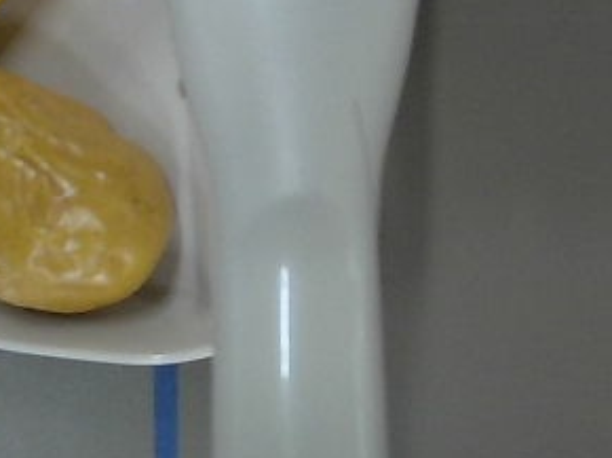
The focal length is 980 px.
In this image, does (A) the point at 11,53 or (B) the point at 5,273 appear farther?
(A) the point at 11,53

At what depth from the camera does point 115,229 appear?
0.887 feet

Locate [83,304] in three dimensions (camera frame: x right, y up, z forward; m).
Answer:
(-0.066, -0.023, 0.284)

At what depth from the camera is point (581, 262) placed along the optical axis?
0.843 feet

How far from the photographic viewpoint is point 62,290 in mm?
276

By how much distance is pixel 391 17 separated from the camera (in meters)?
0.138

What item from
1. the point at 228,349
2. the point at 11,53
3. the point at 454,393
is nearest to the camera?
the point at 228,349

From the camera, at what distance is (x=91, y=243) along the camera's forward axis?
26.9 cm

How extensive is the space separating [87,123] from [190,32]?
151mm

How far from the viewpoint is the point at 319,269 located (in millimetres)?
128

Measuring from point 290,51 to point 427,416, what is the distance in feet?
0.589

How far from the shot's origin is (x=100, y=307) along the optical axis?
293 mm

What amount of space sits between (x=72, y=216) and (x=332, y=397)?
160 millimetres

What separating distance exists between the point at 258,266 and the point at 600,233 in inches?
5.82

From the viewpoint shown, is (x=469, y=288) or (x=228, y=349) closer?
(x=228, y=349)

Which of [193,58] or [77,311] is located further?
[77,311]

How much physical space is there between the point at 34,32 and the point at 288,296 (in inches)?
8.31

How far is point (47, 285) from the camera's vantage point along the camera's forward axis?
0.275m

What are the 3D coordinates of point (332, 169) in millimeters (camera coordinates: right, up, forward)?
(3, 8, 130)

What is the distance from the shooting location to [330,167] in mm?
130

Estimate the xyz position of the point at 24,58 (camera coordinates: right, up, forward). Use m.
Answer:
(-0.091, 0.056, 0.310)

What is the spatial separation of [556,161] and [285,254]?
14.3 cm

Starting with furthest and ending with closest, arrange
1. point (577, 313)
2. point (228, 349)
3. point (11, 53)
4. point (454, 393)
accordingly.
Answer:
point (11, 53) > point (454, 393) > point (577, 313) > point (228, 349)
